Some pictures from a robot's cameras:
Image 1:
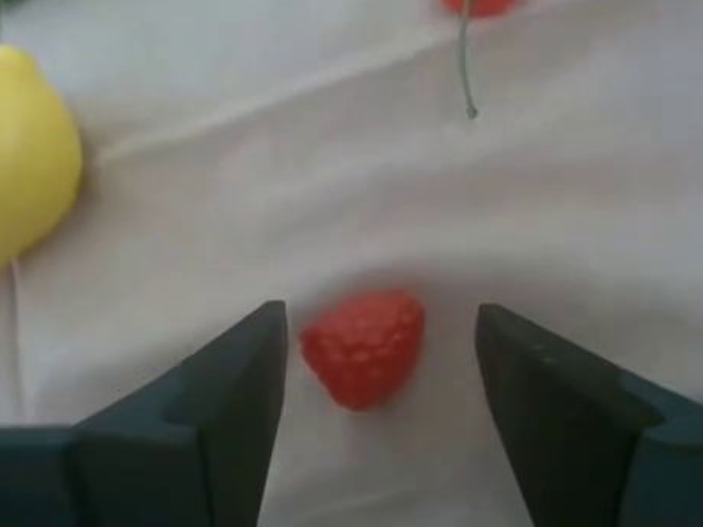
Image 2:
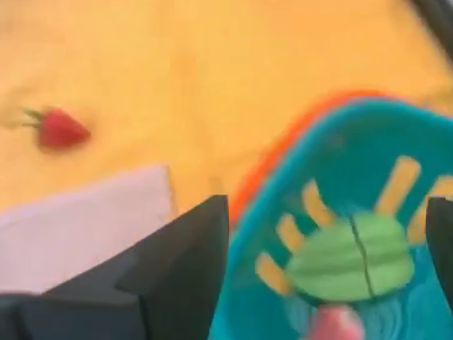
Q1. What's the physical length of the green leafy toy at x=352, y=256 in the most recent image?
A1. 7.8 centimeters

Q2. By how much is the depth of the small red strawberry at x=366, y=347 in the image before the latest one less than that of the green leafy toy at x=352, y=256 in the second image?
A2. 13.8 centimeters

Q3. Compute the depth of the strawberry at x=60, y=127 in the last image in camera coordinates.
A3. 30.9 centimeters

